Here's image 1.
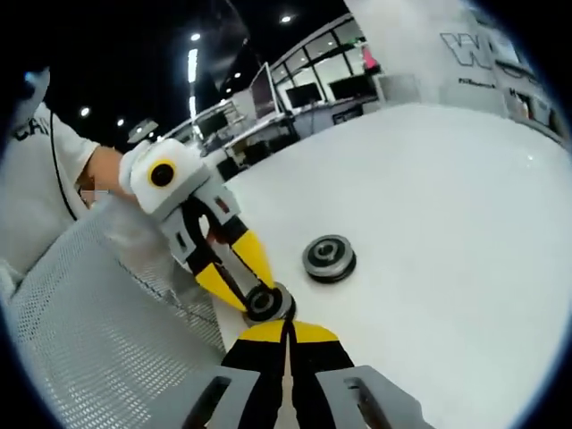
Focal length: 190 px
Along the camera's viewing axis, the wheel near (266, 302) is 13 cm out.
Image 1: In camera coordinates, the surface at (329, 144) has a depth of 46 cm.
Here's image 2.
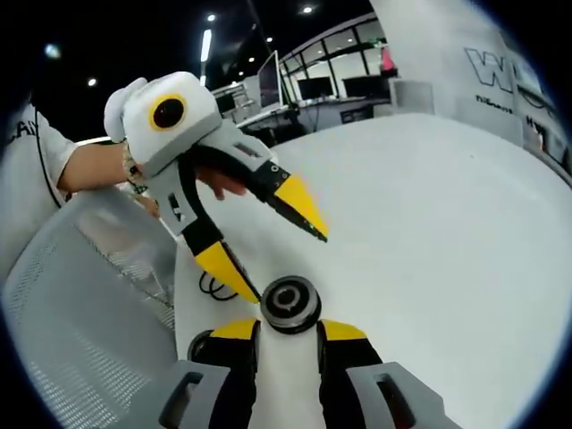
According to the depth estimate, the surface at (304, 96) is 210 cm from the camera.
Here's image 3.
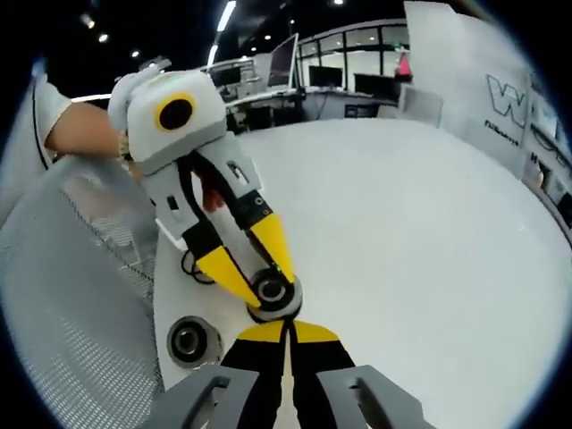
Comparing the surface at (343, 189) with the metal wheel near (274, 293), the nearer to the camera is the metal wheel near (274, 293).
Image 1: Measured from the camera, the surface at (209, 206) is 17 cm away.
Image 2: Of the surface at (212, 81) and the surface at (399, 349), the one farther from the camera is the surface at (212, 81).
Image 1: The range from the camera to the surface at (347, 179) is 27 cm.
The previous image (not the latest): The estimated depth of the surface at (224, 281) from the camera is 11 cm.
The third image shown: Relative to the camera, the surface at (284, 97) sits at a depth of 56 cm.
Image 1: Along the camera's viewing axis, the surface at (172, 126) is 407 cm out.
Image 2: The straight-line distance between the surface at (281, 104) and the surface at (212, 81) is 481 cm.
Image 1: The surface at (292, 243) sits 20 cm from the camera.
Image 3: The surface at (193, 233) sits 11 cm from the camera.
